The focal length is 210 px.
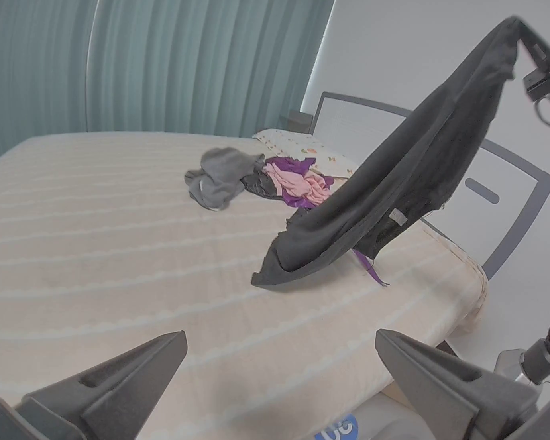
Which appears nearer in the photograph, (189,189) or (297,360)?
(297,360)

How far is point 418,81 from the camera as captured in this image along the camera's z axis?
0.78 metres

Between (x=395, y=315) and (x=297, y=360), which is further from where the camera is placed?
(x=395, y=315)

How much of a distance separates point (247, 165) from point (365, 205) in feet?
1.46

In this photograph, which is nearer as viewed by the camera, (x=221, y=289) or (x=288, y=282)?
(x=221, y=289)

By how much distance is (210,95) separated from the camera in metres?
1.40

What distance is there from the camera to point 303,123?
1563mm

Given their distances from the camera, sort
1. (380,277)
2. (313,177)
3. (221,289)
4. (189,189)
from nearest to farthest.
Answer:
(221,289), (380,277), (189,189), (313,177)

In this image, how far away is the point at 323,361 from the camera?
0.25m

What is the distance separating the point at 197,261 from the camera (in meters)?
0.36

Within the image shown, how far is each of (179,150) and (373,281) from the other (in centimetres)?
90.4

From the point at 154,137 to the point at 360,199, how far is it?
3.738ft

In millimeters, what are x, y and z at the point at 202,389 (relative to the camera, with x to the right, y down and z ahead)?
(-87, 195, 186)

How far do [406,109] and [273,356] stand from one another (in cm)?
116.5

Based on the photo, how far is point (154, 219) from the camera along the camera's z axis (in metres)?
0.43

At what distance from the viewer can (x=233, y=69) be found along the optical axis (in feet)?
4.42

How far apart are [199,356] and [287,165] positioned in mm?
577

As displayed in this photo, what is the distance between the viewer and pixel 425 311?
0.36 m

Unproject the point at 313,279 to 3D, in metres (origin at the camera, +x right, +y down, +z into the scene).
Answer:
(0.074, 0.116, 0.388)

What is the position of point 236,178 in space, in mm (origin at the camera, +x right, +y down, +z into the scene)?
(-112, -121, 596)

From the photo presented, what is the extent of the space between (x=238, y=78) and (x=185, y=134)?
0.65 meters

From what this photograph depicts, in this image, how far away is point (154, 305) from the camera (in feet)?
0.85

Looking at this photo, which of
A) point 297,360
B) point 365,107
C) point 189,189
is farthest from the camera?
point 365,107
